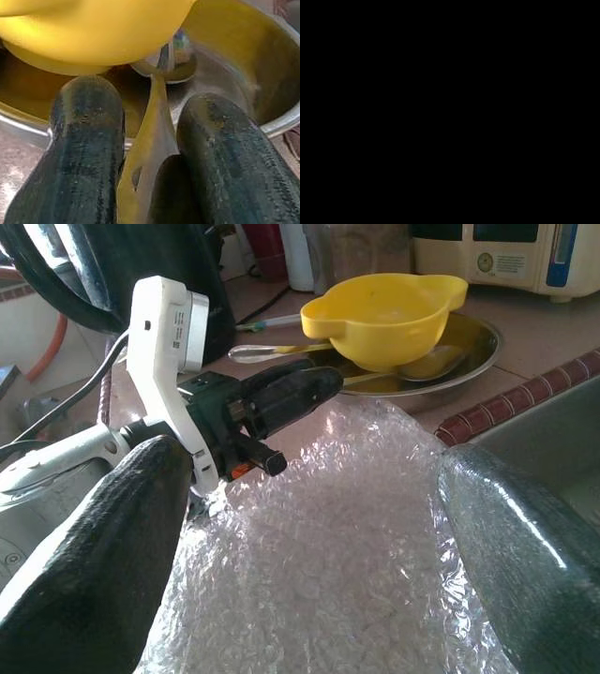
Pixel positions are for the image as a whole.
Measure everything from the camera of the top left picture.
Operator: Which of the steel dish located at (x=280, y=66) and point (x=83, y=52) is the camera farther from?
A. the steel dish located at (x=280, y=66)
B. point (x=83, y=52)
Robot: A
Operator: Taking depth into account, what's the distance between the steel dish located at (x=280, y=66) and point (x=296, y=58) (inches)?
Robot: 0.4 inches
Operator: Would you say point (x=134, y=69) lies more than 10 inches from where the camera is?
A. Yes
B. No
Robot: B
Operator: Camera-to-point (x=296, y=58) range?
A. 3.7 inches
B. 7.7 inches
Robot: B
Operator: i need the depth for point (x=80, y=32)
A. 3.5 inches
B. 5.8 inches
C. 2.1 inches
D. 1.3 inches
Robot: B
